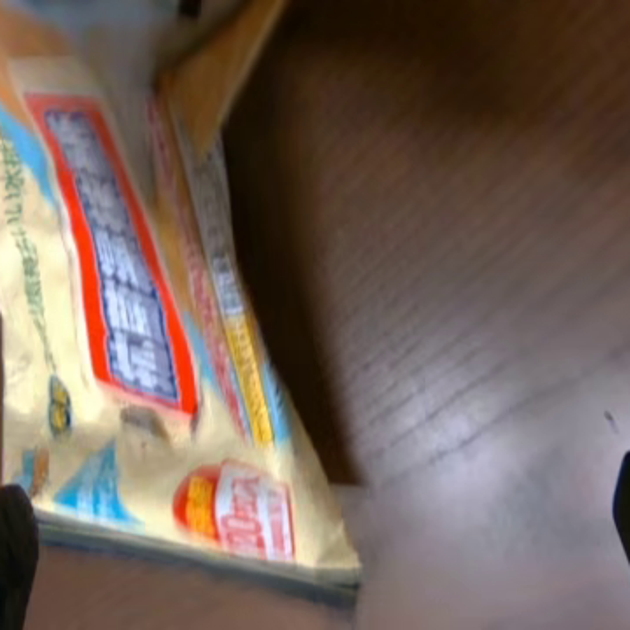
the printed packet at 160,457 sideways correction (centimeters; use signs: + is right): -4.3
axial distance tip to the printed packet at 160,457 (centimeters): 5.9
